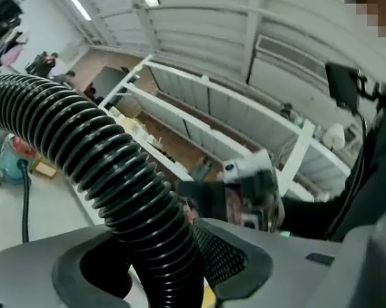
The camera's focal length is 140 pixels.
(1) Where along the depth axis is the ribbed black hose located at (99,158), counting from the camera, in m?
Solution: 0.056 meters
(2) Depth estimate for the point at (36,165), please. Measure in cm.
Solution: 85.5 centimeters
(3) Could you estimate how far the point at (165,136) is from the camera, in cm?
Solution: 191.6 centimeters
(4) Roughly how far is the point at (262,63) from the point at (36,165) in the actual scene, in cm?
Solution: 288.8 centimeters
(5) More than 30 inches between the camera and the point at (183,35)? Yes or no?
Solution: Yes
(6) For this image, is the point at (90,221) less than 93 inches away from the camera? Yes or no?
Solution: Yes
